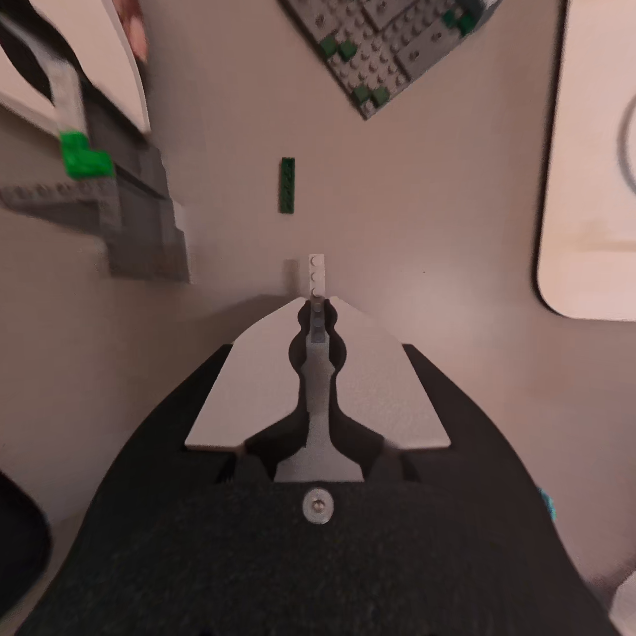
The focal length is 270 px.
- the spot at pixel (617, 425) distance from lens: 18.7 cm
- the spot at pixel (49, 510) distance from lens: 18.3 cm
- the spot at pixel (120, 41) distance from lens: 10.9 cm
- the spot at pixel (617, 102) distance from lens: 16.5 cm
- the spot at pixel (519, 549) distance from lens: 4.7 cm
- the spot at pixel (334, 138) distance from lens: 16.7 cm
